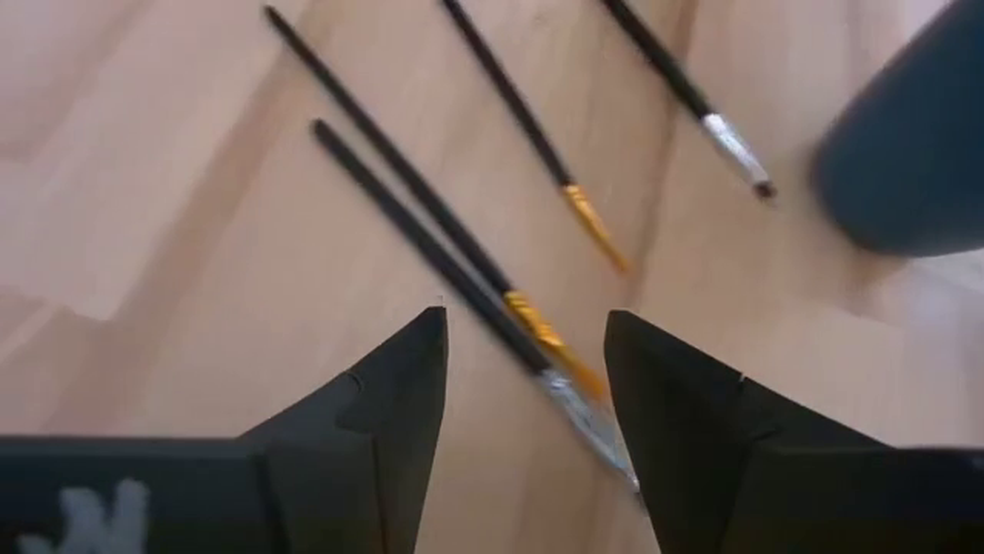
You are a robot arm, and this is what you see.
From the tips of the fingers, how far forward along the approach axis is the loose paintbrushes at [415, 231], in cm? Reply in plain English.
In the pointing direction, the distance still to close between the jaws and the loose paintbrushes at [415, 231] is 5.1 cm.
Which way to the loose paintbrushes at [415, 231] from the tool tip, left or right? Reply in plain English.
Relative to the end effector, the loose paintbrushes at [415, 231] falls on the left.
